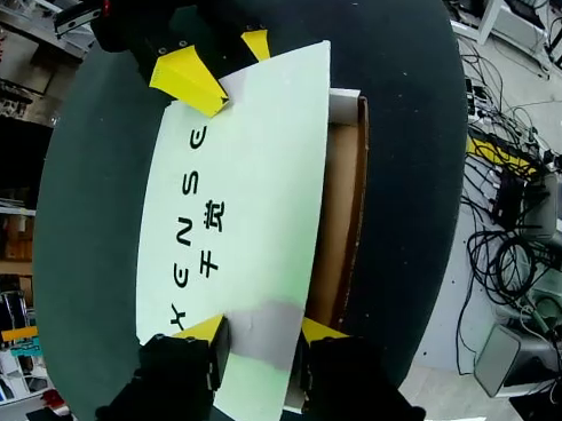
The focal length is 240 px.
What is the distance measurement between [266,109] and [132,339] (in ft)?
0.853

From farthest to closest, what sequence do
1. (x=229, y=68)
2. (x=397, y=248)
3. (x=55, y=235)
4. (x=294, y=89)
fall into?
(x=55, y=235) > (x=229, y=68) > (x=397, y=248) > (x=294, y=89)

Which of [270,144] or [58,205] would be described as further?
[58,205]

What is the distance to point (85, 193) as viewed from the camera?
248 mm

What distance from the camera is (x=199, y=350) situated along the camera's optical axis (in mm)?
72

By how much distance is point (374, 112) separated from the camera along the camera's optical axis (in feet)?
0.516

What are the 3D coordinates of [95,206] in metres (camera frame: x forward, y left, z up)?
(0.235, 0.228, 0.010)

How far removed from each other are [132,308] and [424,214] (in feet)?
0.904

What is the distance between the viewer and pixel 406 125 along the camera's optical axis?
0.150 meters

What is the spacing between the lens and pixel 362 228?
6.02 inches

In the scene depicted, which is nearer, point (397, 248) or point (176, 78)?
point (176, 78)

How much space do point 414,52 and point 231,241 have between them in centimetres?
21.1

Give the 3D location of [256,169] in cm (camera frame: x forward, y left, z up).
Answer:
(10.1, 1.0, 1.7)

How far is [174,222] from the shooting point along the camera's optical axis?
0.132 metres

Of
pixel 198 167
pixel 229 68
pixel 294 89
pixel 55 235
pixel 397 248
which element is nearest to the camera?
pixel 294 89

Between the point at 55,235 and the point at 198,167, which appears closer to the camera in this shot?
the point at 198,167

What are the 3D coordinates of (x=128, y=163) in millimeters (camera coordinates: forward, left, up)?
(221, 163, 55)

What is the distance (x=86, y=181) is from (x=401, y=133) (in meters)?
0.362

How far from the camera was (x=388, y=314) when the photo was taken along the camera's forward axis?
0.141 m

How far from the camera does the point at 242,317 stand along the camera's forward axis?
0.332ft

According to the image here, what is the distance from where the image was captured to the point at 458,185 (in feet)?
0.449

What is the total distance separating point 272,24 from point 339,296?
24.8 cm

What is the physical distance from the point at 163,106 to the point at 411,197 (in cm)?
24.2
